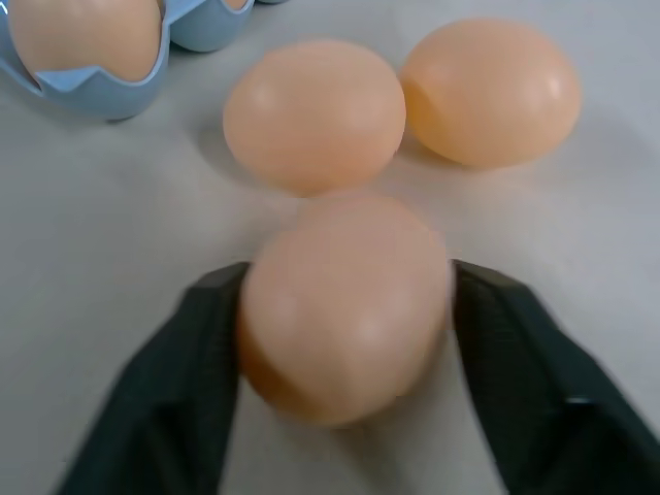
Input: Which has the lower depth value, pixel 234,137 or the loose egg at pixel 345,303?
Output: the loose egg at pixel 345,303
Input: Camera-to-pixel 494,286 range?
Output: 77 mm
Input: Does pixel 278,52 lie farther from the camera than pixel 184,317? (Y/N)
Output: Y
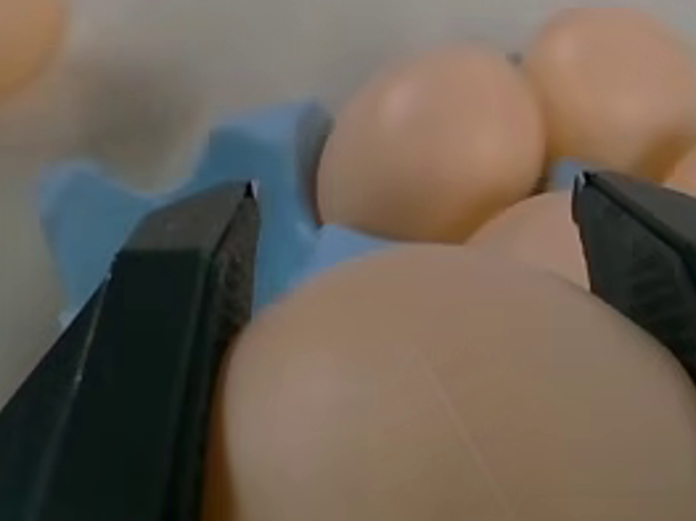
Input: Which has the lower depth value, pixel 387,112 or pixel 631,469?
Output: pixel 631,469
Input: Camera-to-pixel 363,382 range?
Output: 70 mm
Input: Does pixel 580,38 lie farther from the camera than pixel 25,130? (Y/N)
Output: N
